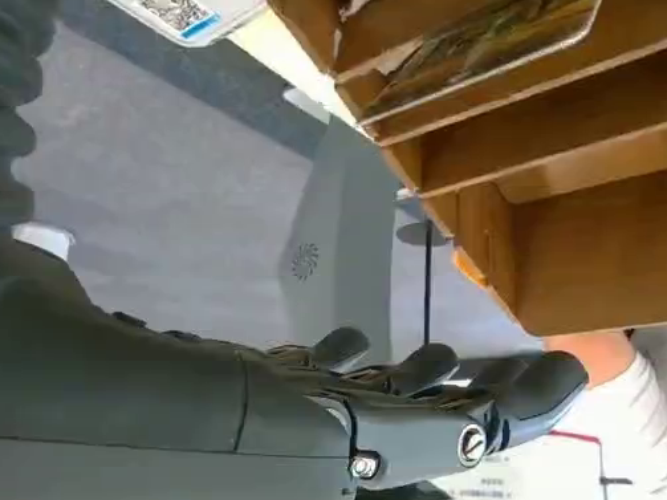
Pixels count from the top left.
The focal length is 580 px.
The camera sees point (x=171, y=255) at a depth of 313.5 cm.
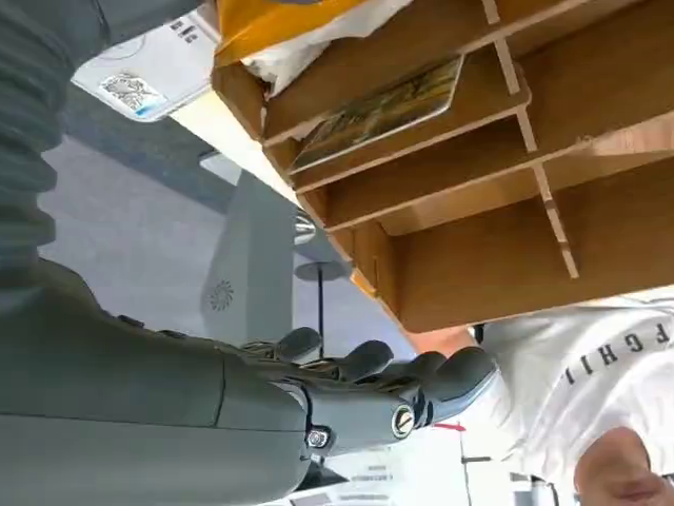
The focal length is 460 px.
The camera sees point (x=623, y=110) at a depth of 16.0 cm.
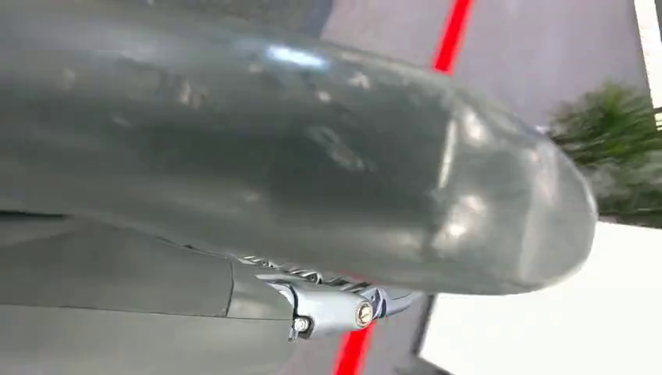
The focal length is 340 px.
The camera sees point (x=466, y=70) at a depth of 228.8 cm.
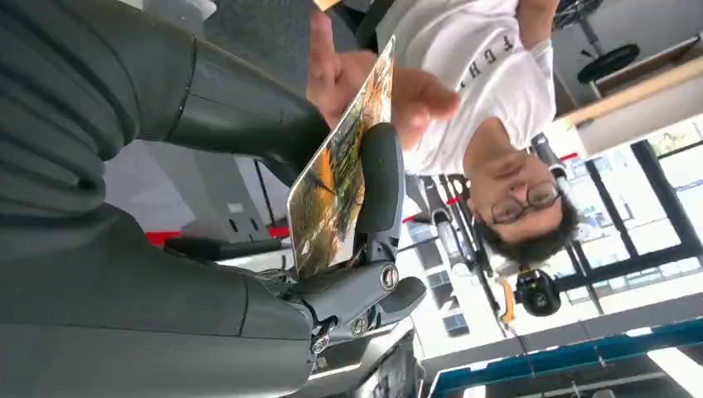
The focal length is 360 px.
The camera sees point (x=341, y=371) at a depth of 546.2 cm.
